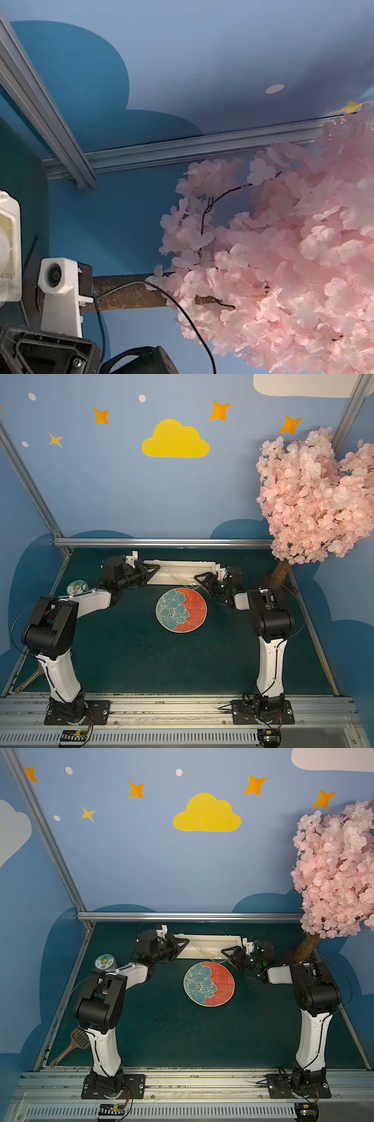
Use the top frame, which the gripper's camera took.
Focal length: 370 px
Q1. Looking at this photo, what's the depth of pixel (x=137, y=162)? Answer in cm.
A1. 73 centimetres

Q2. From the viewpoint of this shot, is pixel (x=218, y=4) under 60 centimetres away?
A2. yes

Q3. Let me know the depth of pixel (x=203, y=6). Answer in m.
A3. 0.41 metres

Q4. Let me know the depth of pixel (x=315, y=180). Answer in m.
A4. 0.59 metres

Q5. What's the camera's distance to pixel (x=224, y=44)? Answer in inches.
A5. 19 inches

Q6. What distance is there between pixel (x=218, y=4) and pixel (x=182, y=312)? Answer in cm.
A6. 35 centimetres

